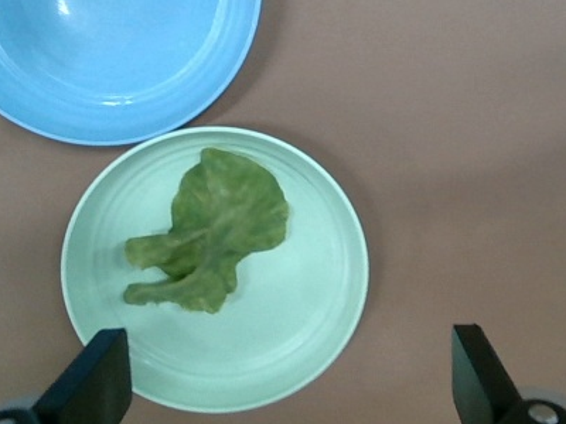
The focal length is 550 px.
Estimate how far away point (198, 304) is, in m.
0.352
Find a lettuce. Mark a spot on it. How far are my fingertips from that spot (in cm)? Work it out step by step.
Where the fingertips would meet: at (292, 334), depth ≈ 16.4 cm
Lettuce: at (210, 233), depth ≈ 33.5 cm
Ahead = object depth − fingertip depth = 33.5 − 16.4 = 17.1 cm
Right of the fingertips ≈ -6.2 cm
Down from the fingertips ≈ 0.1 cm
Total distance = √(ahead² + right² + down²) = √(17.1² + (-6.2)² + 0.1²) = 18.2 cm
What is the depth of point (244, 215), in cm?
34.2
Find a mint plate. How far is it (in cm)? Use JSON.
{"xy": [299, 331], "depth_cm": 38.5}
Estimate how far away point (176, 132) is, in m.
0.336
